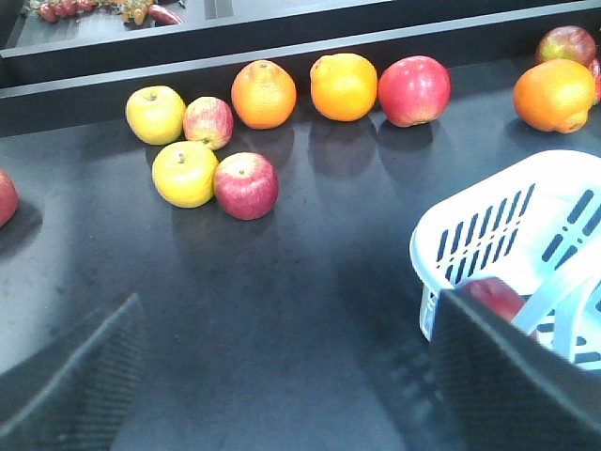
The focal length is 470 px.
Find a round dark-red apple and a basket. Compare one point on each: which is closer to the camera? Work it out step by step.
Round dark-red apple: at (414, 86), depth ~ 59.8 cm
Basket: at (522, 227), depth ~ 46.6 cm
Depths: 46.6 < 59.8
Closer: basket
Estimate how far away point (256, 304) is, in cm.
50.0
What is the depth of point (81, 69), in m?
0.760
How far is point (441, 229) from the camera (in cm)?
38.6
